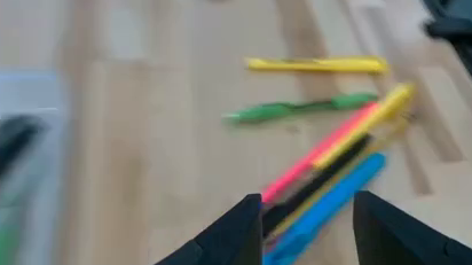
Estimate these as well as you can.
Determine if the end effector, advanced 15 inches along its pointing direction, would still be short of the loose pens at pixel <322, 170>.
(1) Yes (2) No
(2) No
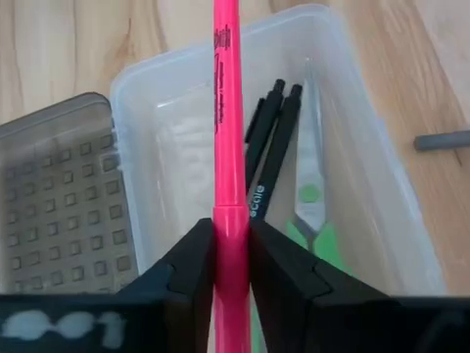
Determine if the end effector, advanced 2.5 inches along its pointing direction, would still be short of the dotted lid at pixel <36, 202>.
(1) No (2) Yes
(2) Yes
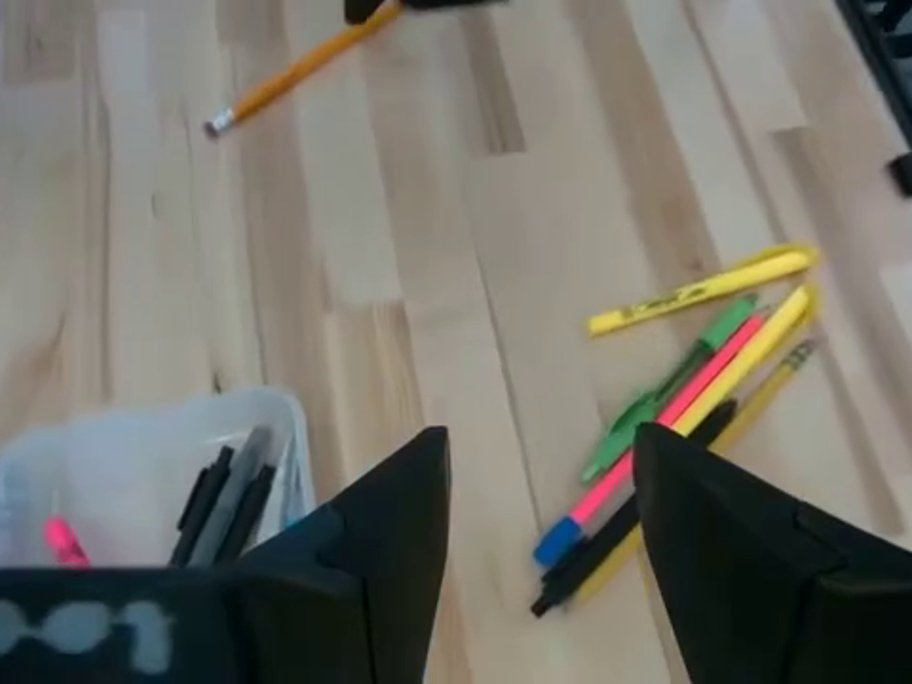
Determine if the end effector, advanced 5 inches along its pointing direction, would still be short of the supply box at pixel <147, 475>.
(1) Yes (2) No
(1) Yes
